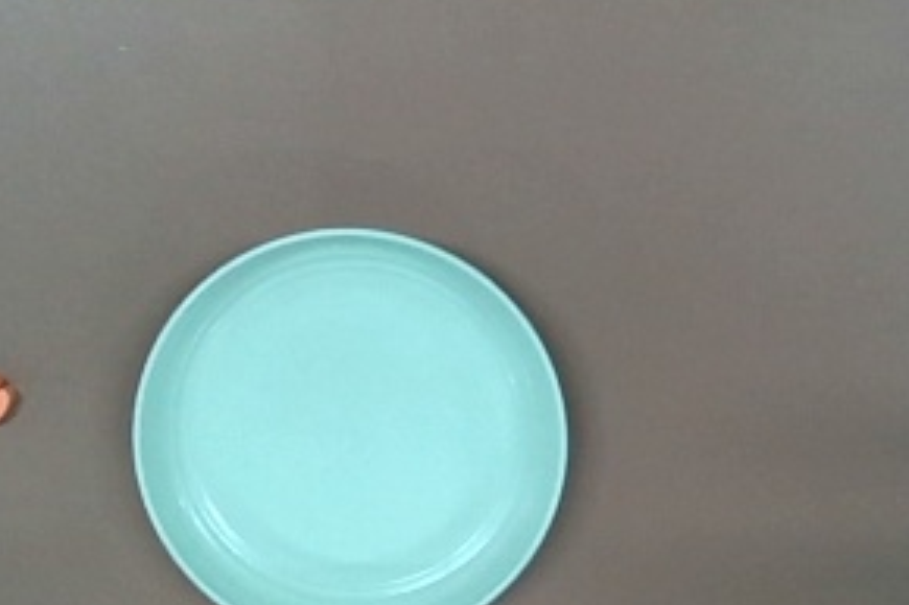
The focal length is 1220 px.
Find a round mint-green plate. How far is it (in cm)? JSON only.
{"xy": [349, 437], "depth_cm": 57.7}
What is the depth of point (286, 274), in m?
0.561
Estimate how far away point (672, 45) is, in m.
0.554
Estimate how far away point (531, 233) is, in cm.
56.8
